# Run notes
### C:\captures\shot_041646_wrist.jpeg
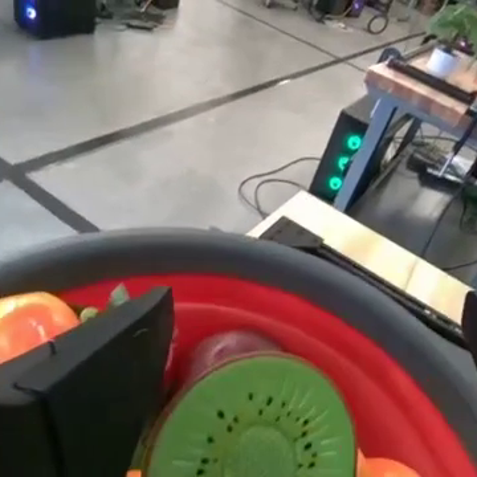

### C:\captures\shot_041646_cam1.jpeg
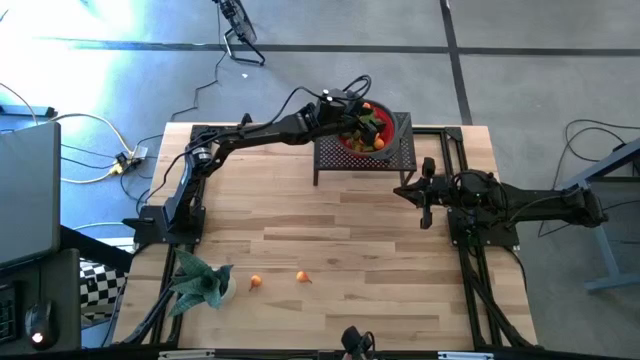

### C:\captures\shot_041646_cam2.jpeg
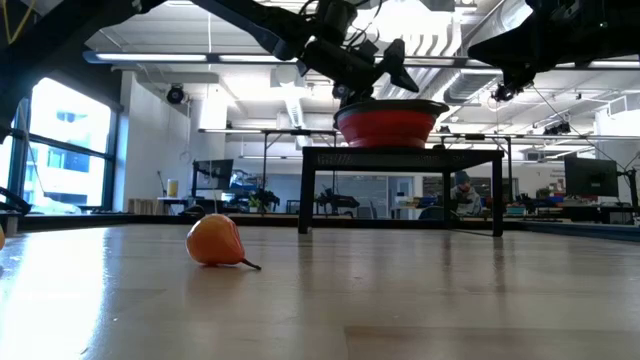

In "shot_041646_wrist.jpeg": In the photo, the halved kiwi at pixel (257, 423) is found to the left of the gripper.
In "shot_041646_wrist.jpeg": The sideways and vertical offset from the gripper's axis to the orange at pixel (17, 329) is 8.4 centimetres left and 0.9 centimetres down.
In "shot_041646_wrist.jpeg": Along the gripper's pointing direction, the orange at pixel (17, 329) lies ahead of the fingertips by 0.8 centimetres.
